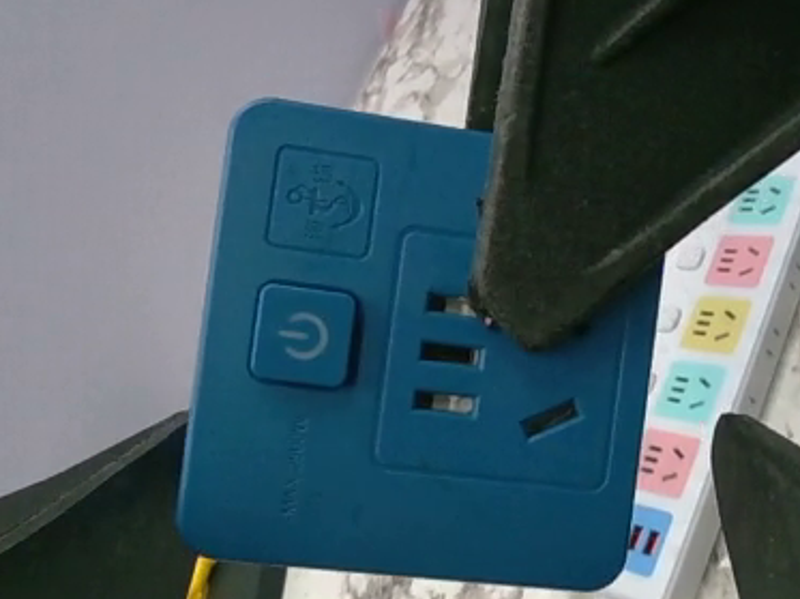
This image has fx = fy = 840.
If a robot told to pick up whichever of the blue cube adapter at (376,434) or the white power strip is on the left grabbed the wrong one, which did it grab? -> the white power strip
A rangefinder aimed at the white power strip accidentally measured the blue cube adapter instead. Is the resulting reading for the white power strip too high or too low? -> too low
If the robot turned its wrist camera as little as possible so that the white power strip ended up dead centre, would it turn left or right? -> right
